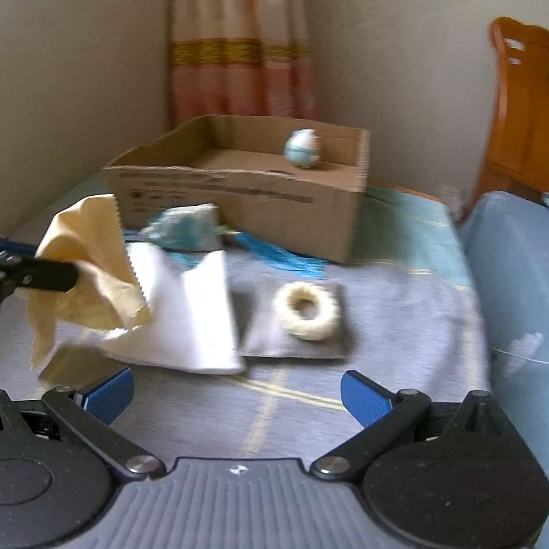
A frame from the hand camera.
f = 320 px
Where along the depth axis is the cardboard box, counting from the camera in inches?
17.7 inches.
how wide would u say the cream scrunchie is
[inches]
1.8 inches.
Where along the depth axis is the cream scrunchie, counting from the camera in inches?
7.9 inches.
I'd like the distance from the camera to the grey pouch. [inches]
8.4 inches.
